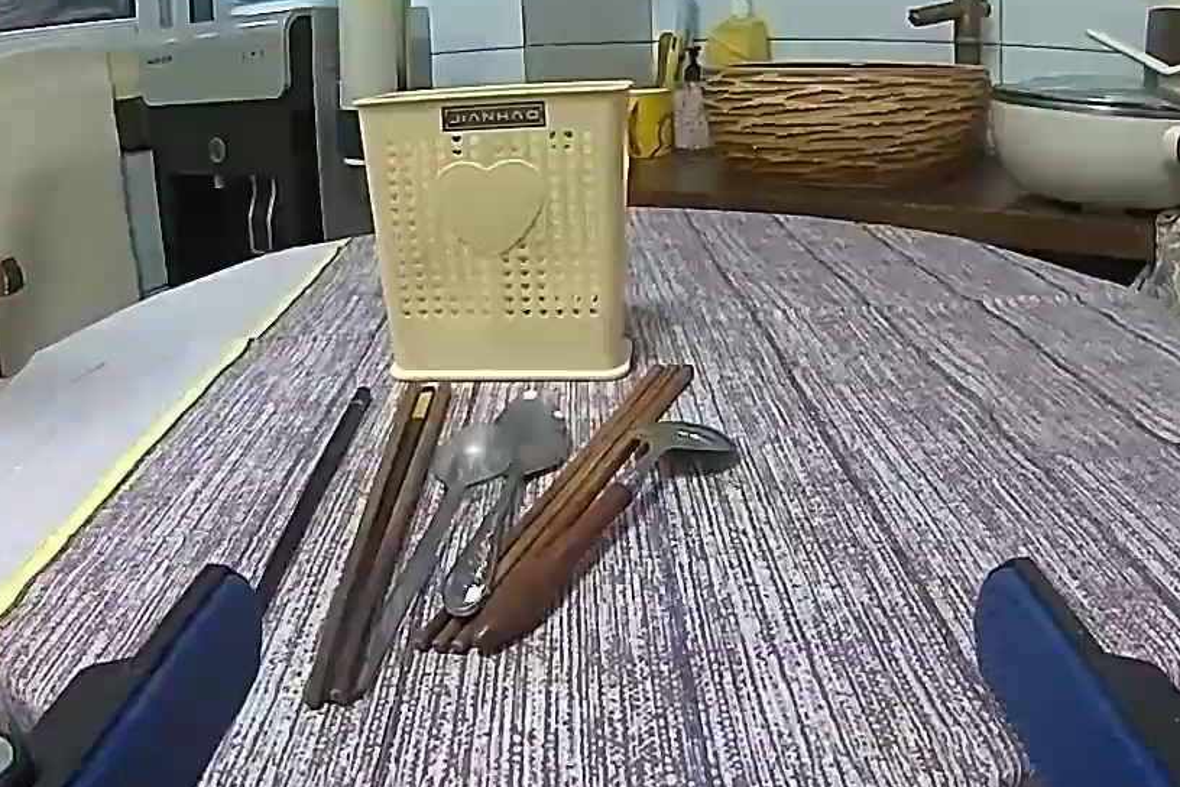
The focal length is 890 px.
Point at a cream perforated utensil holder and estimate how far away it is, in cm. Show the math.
Location: (496, 187)
Endpoints: (375, 230), (625, 230)
Size in the image = 625 - 375 = 250 px
Real size ≈ 13.2 cm
Depth = focal length × real size / size in the image = 890 × 13.2 / 250 = 47.0 cm
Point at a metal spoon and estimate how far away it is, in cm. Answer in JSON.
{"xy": [528, 421], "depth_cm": 38.5}
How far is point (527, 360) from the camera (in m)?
0.478
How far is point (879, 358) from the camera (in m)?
0.492
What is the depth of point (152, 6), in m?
1.155
